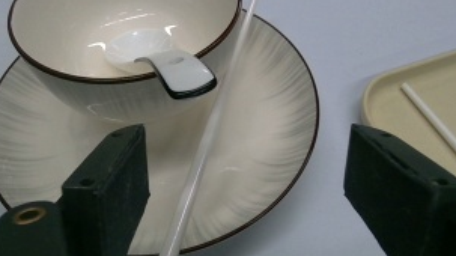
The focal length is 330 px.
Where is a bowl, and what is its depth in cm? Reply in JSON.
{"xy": [121, 3], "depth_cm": 20.1}
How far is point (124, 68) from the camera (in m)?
0.20
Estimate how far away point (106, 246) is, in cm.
6.8
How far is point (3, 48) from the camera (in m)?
0.25
